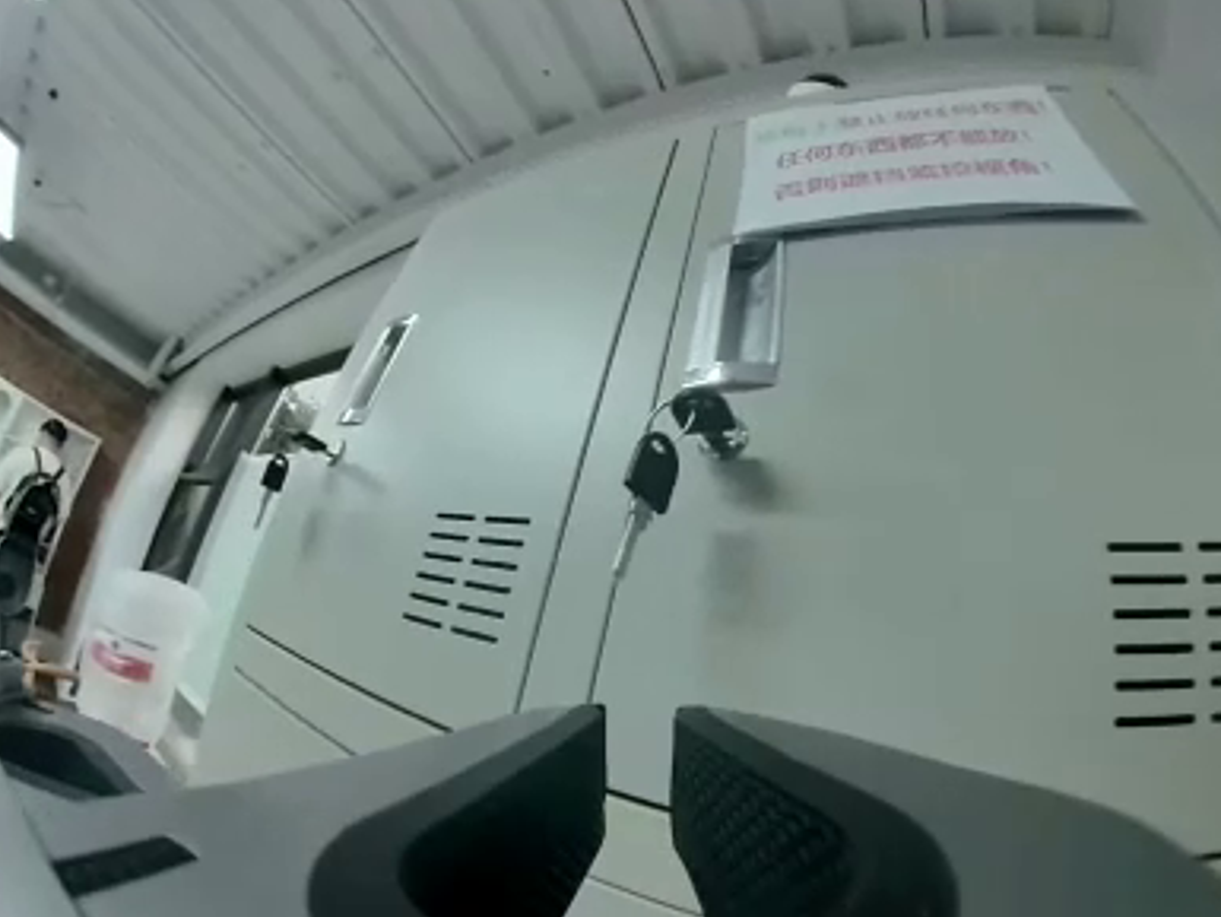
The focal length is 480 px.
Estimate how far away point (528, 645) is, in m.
0.185
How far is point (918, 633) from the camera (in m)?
0.131
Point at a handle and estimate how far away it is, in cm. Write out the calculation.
Location: (737, 334)
Edge pixels: (699, 314), (781, 318)
Size in the image = √((781 − 699)² + (318 − 314)²) = 82 px
Physical size ≈ 3.9 cm
Distance from the camera = focal length × physical size / size in the image = 480 × 3.9 / 82 = 22.8 cm
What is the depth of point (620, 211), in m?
0.307
